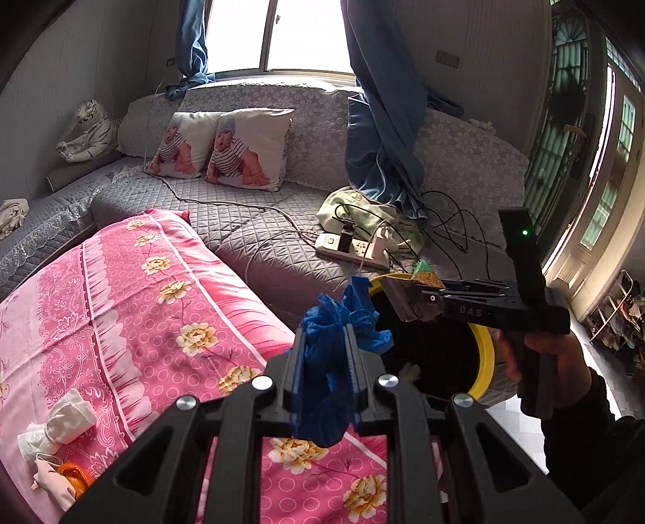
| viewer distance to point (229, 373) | 236 millimeters. |
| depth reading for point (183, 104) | 1095 millimeters. |
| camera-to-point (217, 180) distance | 969 millimeters. |
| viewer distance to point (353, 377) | 81 millimeters. |
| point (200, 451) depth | 55 millimeters. |
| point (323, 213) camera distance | 749 millimeters. |
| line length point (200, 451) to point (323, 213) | 737 millimeters. |
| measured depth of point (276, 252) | 627 millimeters. |
